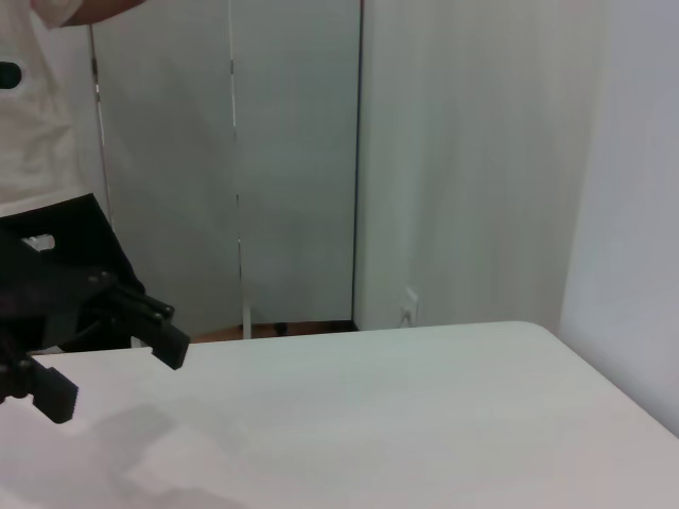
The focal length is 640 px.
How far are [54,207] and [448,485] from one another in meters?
1.00

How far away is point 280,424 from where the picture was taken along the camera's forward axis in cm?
54.5

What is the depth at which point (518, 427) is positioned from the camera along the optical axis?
0.56 meters

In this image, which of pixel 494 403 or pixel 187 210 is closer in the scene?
pixel 494 403

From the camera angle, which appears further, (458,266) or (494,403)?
(458,266)

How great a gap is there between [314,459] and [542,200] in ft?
1.54

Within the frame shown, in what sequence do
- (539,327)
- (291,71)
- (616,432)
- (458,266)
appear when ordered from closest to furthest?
(616,432) → (539,327) → (458,266) → (291,71)

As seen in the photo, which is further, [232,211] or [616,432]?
[232,211]

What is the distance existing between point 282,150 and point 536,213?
1.09 meters

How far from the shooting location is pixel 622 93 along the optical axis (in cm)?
62.8

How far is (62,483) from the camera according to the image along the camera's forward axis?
46.5cm

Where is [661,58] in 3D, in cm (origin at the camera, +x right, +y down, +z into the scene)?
(27.8, -17.5, 57.2)

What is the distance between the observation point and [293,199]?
6.158ft

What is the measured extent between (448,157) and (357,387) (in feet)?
2.00

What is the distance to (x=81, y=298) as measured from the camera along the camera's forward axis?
1.066 feet

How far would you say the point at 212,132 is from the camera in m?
1.80

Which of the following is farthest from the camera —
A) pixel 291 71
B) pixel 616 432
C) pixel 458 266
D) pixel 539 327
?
pixel 291 71

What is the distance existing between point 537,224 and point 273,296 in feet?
4.26

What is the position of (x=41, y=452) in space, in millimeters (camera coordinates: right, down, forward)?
(-233, 150, 497)

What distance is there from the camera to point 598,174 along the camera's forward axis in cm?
67.5

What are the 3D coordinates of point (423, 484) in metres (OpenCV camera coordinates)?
(0.058, 0.171, 0.485)

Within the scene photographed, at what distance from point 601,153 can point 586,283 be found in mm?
142

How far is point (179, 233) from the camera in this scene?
194.1 centimetres
